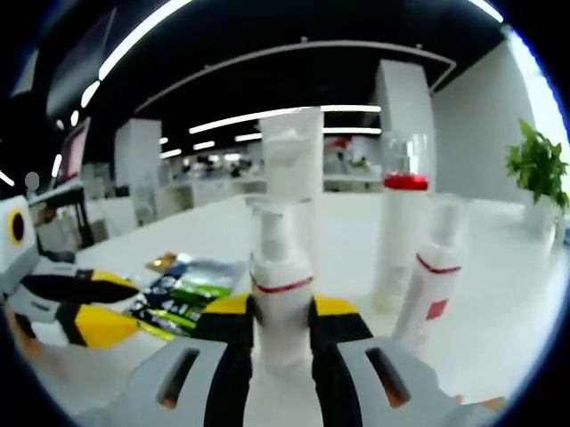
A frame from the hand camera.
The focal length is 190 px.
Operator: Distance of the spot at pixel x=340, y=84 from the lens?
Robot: About 294.8 centimetres
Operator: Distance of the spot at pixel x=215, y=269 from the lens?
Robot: About 25.2 centimetres
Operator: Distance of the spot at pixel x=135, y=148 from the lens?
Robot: About 306.9 centimetres
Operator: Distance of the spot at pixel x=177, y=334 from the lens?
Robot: About 13.0 centimetres
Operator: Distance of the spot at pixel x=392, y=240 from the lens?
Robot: About 14.0 centimetres
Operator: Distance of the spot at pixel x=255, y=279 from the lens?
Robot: About 9.0 centimetres
